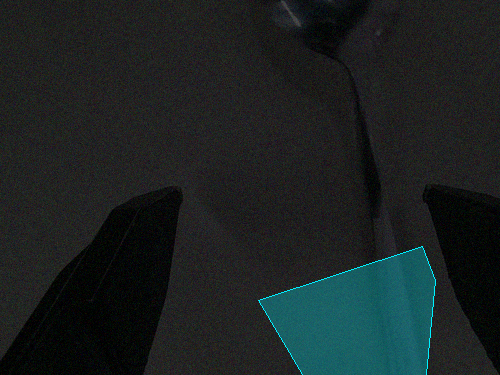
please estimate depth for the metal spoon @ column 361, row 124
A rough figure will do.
It's roughly 11 centimeters from the lens.
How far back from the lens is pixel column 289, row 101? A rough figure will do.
It's roughly 11 centimeters from the lens.
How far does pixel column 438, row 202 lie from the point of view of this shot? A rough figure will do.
It's 10 centimeters away.
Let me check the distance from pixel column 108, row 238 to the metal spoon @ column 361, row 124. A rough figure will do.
Best guess: 8 centimeters.
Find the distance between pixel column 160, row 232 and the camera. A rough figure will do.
9 centimeters.
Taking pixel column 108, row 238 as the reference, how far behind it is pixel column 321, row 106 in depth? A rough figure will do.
Approximately 4 centimeters.
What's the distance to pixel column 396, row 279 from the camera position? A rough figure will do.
Somewhere near 12 centimeters.
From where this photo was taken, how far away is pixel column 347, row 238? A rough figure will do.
12 centimeters or so.
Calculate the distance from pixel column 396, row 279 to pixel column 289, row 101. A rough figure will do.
They're about 7 centimeters apart.
